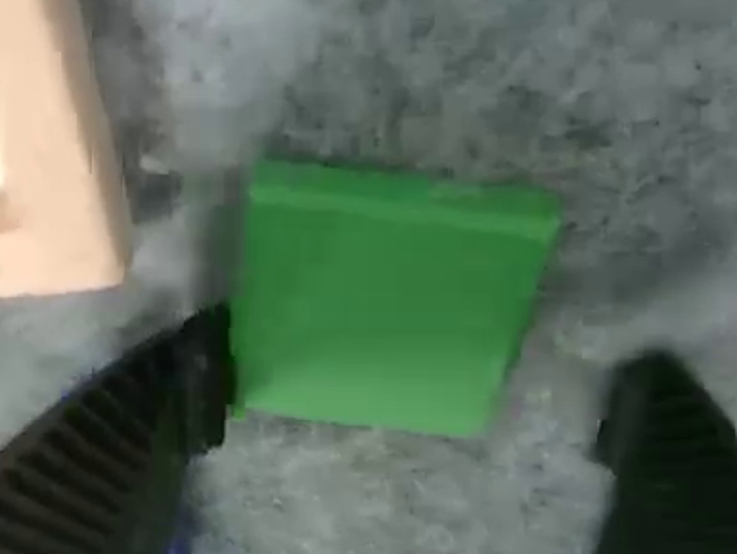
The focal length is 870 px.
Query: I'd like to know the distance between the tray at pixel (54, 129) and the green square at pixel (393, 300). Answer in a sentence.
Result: The distance is about 4 cm.
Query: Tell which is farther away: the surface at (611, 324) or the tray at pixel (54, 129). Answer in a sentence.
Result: It would be the surface at (611, 324).
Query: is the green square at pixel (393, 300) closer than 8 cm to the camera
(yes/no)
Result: No.
